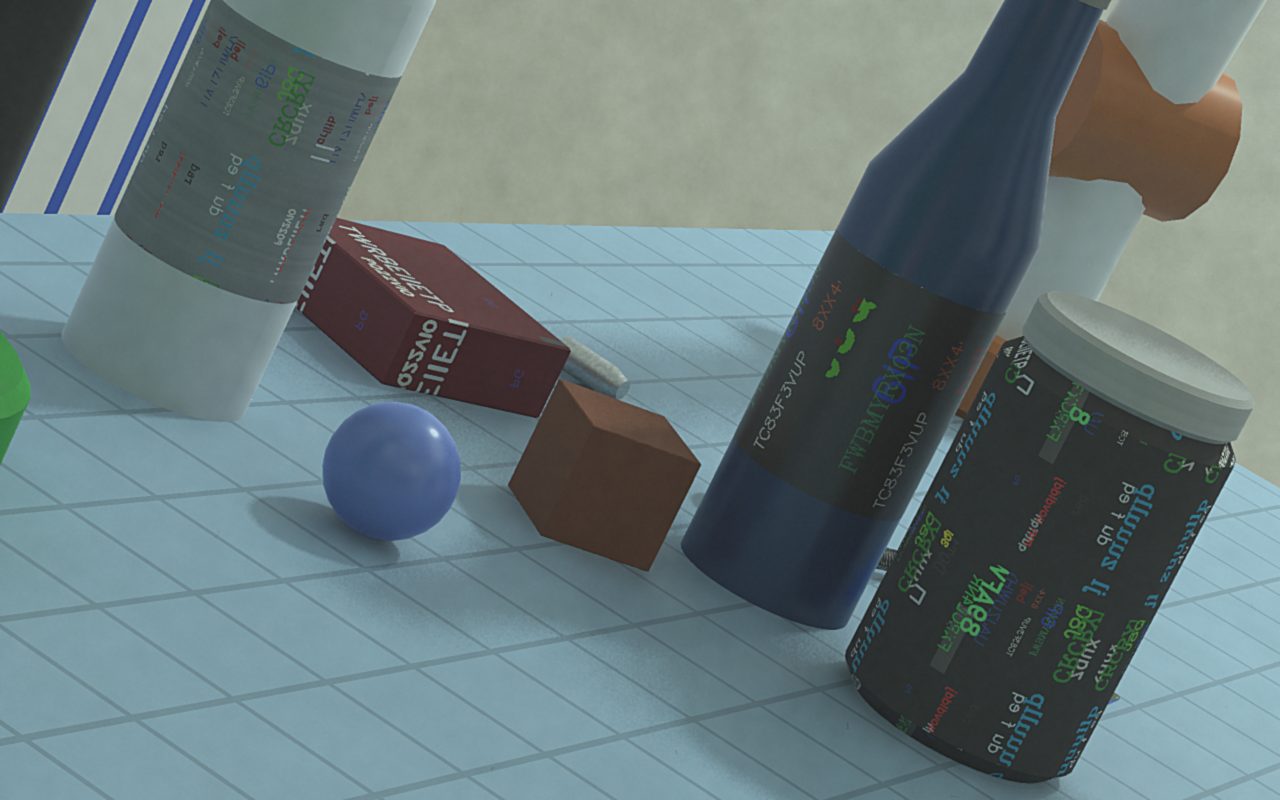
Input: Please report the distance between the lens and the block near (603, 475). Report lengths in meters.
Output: 1.23
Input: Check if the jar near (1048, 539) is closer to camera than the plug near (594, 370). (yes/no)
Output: Yes.
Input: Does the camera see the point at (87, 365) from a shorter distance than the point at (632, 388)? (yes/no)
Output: Yes.
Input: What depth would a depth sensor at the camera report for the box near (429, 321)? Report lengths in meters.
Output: 1.30
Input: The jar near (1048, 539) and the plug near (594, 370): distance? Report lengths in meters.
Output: 0.28
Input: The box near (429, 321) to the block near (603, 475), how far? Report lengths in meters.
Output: 0.11
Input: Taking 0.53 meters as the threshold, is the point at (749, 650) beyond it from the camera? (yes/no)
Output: Yes.
